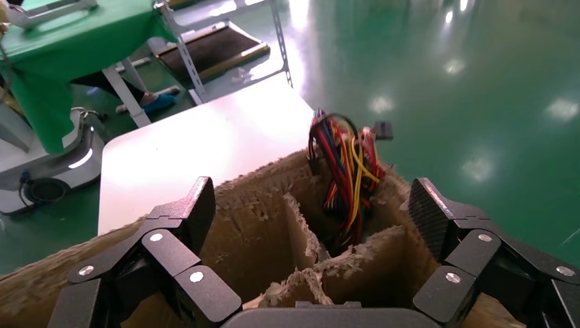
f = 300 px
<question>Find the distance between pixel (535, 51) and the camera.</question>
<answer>1964 millimetres from the camera.</answer>
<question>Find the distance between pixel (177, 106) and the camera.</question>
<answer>2228 millimetres from the camera.</answer>
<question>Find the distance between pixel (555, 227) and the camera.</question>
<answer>1139 millimetres from the camera.</answer>
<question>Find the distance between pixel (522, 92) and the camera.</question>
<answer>1709 millimetres from the camera.</answer>
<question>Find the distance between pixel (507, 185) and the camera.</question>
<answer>1300 millimetres from the camera.</answer>
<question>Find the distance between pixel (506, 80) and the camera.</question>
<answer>1806 millimetres from the camera.</answer>
